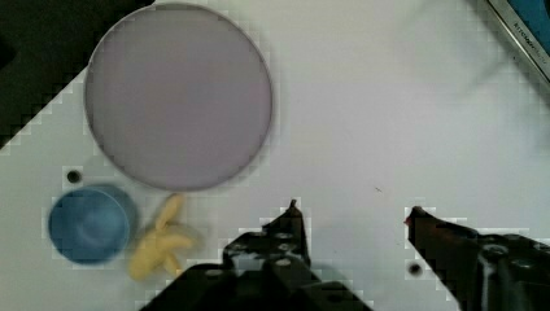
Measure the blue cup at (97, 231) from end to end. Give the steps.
Physical size: about 10.1 cm
Endpoints: (76, 189), (111, 259)
Apparent size = sqrt((111 - 76)^2 + (259 - 189)^2) = 78 px
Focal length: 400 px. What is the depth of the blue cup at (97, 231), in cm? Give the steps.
Depth = focal length * physical size / apparent size = 400 * 10.1 / 78 = 51.8 cm
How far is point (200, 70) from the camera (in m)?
0.541
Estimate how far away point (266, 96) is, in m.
0.539
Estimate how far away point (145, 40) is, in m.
0.540
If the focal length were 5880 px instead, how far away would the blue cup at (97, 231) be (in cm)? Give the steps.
Depth = focal length * physical size / apparent size = 5880 * 10.1 / 78 = 761.4 cm
